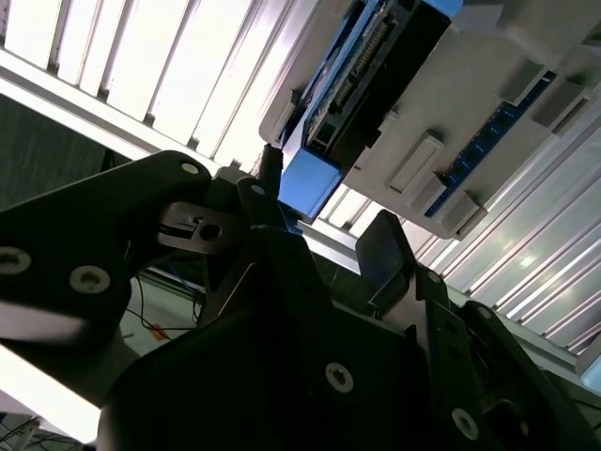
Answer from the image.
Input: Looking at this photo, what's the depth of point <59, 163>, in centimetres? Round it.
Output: 120 cm.
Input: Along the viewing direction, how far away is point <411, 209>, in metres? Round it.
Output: 0.33 m.
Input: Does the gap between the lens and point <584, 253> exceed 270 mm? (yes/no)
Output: Yes.
